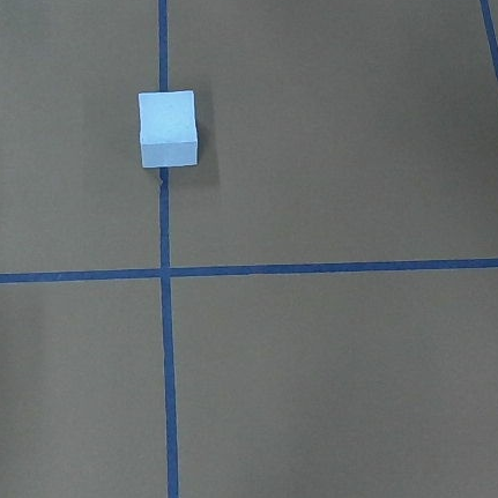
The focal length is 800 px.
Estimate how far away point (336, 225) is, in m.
0.86
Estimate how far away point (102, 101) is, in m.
0.91
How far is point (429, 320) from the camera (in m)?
0.83
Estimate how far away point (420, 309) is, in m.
0.83
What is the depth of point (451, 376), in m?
0.81
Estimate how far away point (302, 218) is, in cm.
86.8
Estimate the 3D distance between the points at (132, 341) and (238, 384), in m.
0.12
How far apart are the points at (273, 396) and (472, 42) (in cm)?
49.3
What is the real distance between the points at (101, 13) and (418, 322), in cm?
51.2
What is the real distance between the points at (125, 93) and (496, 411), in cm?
52.2
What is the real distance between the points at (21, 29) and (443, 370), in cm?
60.8
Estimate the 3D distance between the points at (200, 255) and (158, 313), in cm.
7.5
